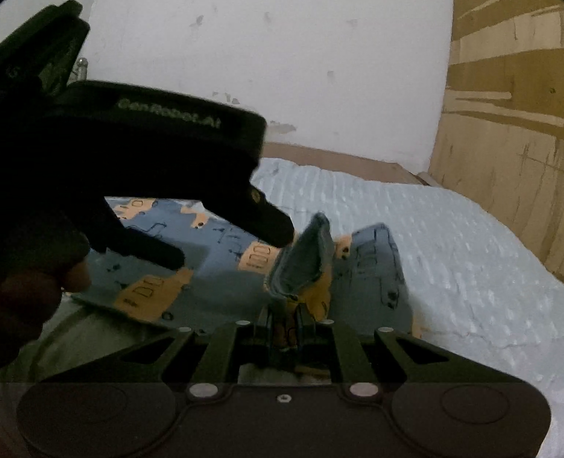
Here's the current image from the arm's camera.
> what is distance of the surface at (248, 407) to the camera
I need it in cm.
4.7
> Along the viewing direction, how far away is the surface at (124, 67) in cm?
135.0
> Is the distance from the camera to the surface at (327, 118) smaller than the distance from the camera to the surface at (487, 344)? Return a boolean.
false
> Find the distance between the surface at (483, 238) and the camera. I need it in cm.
38.8
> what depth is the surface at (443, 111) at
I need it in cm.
116.2
